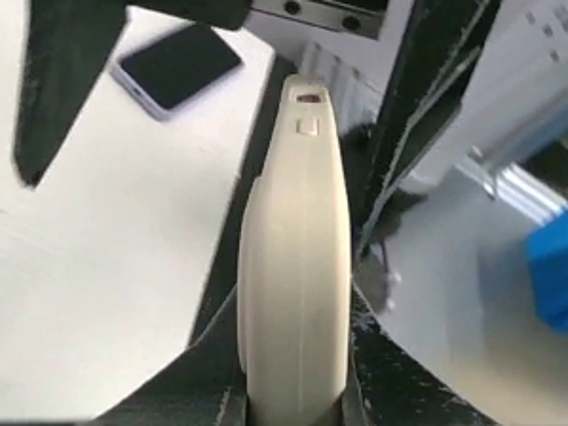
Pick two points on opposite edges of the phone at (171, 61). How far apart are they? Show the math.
True size ≈ 6.9 cm
Edges: (158, 41), (197, 97)
Size in the image = √((197 − 158)² + (97 − 41)²) = 68 px
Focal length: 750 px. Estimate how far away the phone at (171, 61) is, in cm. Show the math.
Distance from the camera = focal length × true size ÷ size in the image = 750 × 6.9 ÷ 68 = 76.1 cm
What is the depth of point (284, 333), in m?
0.09
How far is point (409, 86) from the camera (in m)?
0.18
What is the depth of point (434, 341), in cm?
75.9
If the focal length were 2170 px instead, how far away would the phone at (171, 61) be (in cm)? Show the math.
Distance from the camera = focal length × true size ÷ size in the image = 2170 × 6.9 ÷ 68 = 220.2 cm
